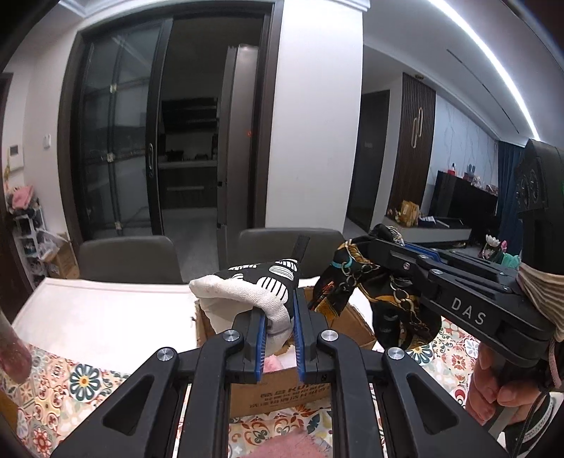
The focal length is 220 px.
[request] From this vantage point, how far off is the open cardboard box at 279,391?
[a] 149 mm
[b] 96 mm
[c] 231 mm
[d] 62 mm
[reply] [c]
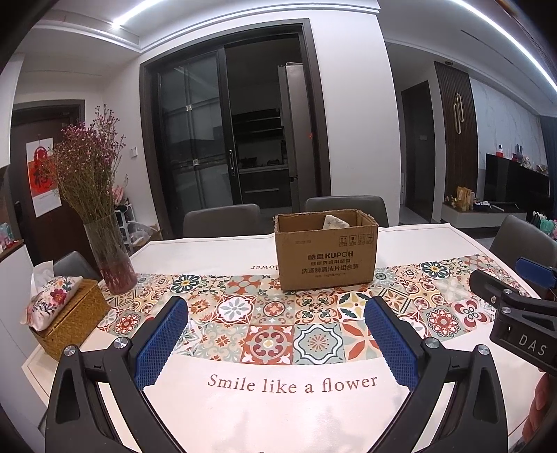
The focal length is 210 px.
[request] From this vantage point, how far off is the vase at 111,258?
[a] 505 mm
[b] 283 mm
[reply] [a]
